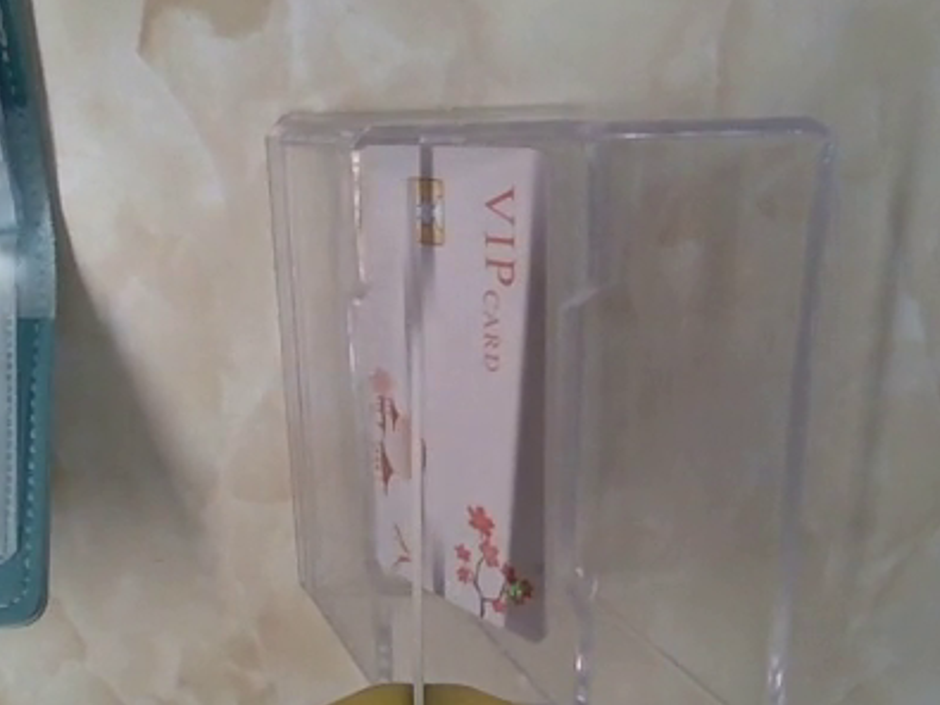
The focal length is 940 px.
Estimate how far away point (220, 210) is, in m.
0.188
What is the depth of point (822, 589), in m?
0.221
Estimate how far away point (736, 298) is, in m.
0.199
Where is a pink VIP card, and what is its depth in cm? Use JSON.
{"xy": [450, 282], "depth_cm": 15.7}
